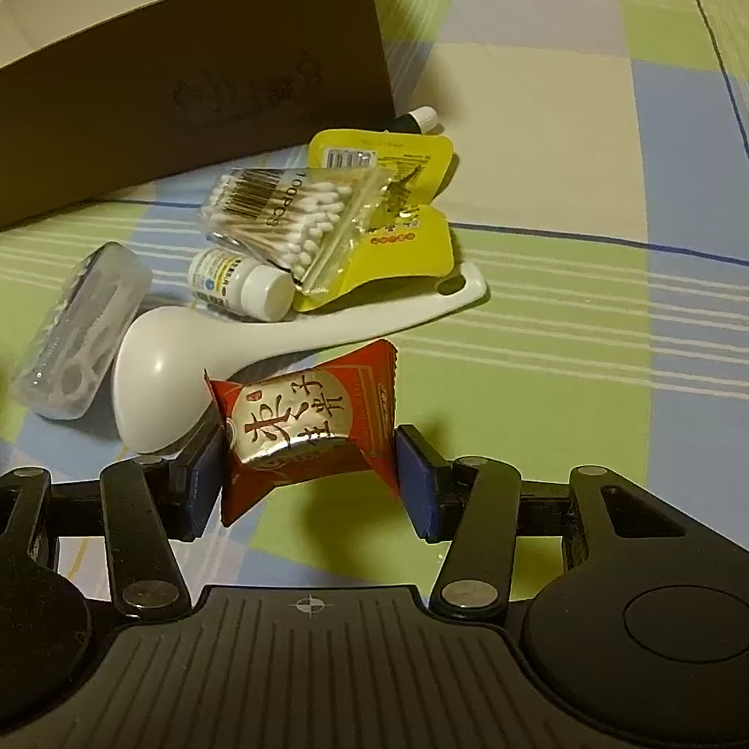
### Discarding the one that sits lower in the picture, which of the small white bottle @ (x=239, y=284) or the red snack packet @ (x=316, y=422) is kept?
the small white bottle

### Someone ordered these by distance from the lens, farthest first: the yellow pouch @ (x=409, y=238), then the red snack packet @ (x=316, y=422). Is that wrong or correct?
correct

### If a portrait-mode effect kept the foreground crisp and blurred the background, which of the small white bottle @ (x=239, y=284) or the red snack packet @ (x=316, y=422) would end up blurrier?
the small white bottle

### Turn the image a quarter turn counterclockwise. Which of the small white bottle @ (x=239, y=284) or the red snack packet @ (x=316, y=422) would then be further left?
the small white bottle

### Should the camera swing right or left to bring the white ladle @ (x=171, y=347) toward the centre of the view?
left

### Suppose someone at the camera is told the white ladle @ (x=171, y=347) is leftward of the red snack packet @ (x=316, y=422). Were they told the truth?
yes

